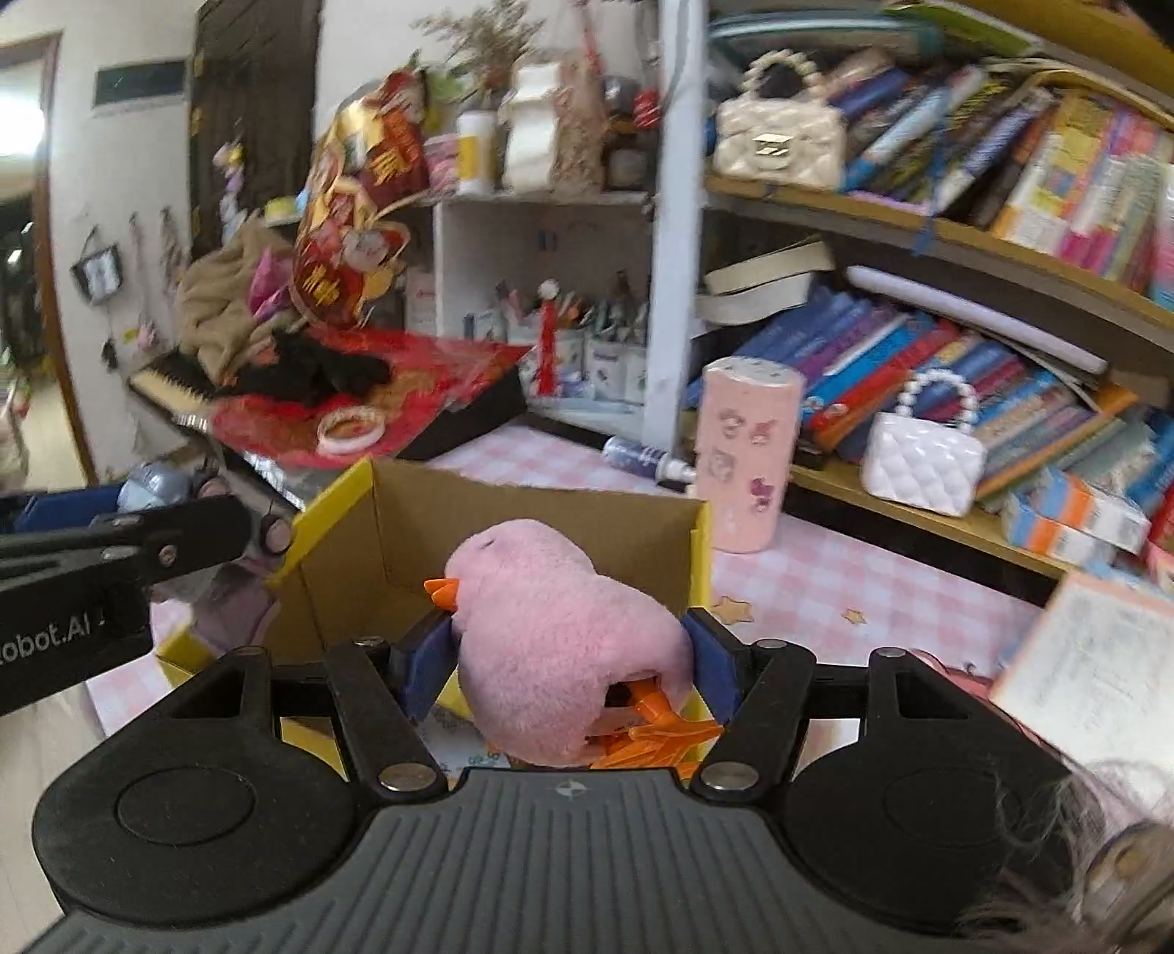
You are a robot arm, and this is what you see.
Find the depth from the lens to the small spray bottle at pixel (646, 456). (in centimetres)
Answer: 61.7 cm
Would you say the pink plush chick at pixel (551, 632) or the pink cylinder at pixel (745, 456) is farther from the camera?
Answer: the pink cylinder
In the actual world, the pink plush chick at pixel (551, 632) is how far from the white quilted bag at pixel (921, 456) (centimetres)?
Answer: 52.4 cm
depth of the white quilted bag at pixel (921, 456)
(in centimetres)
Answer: 47.9 cm
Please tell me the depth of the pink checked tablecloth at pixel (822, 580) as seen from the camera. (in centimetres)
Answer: 46.8 cm
